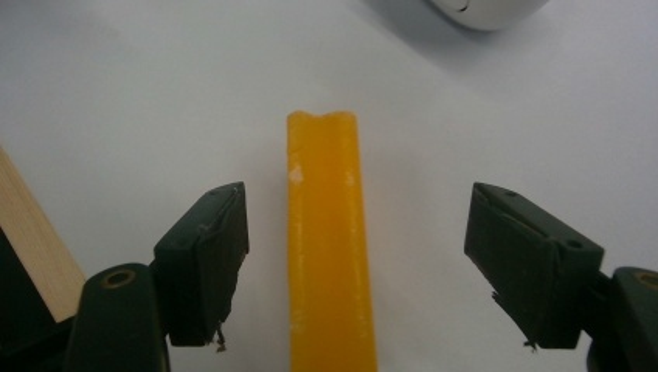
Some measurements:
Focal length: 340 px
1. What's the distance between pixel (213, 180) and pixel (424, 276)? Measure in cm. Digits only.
13.0
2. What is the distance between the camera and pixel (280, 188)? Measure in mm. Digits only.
195
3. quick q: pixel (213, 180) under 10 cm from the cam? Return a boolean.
False
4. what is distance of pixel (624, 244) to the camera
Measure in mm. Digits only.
186
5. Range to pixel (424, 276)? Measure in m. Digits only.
0.180
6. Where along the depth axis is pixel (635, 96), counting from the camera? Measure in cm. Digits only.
21.3
